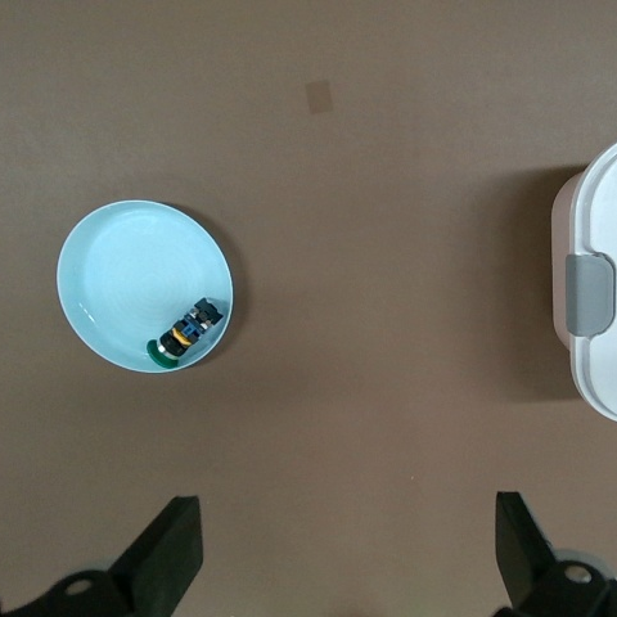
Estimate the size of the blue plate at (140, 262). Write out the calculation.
True size ≈ 18.6 cm
Opposite edges: (58, 286), (232, 286)
Size in pixels = 232 − 58 = 174 px
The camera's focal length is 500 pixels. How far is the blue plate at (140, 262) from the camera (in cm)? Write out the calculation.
Distance from the camera = focal length × true size ÷ size in pixels = 500 × 18.6 ÷ 174 = 53.4 cm
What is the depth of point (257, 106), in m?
0.500
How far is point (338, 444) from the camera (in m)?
0.585
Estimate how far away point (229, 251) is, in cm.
53.4
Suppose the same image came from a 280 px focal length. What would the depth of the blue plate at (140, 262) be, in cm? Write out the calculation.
Distance from the camera = focal length × true size ÷ size in pixels = 280 × 18.6 ÷ 174 = 29.9 cm
